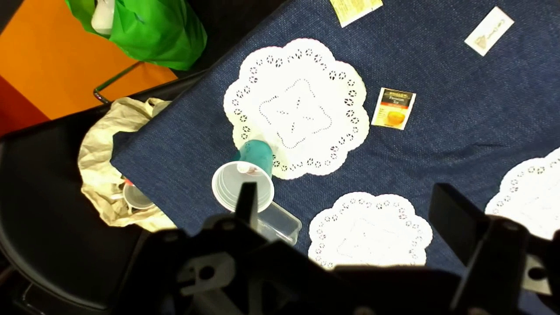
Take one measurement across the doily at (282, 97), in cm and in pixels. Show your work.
Real size ≈ 23.8 cm
Opposite edges: (241, 66), (350, 150)
Size in pixels = √((350 − 241)² + (150 − 66)²) = 138 px
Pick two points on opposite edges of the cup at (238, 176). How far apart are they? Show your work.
Real size ≈ 9.4 cm
Opposite edges: (213, 176), (271, 176)
Size in pixels = 271 − 213 = 58 px
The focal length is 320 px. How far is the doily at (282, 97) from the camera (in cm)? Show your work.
Depth = focal length × real size / size in pixels = 320 × 23.8 / 138 = 55.2 cm
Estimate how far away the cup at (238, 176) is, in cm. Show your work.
Depth = focal length × real size / size in pixels = 320 × 9.4 / 58 = 51.9 cm
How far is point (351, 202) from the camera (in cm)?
61.7
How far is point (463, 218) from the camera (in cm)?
13.0
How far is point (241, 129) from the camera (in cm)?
58.0
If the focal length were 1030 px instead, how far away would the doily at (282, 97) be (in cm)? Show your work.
Depth = focal length × real size / size in pixels = 1030 × 23.8 / 138 = 177.6 cm
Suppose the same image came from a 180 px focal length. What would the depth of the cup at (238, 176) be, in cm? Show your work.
Depth = focal length × real size / size in pixels = 180 × 9.4 / 58 = 29.2 cm
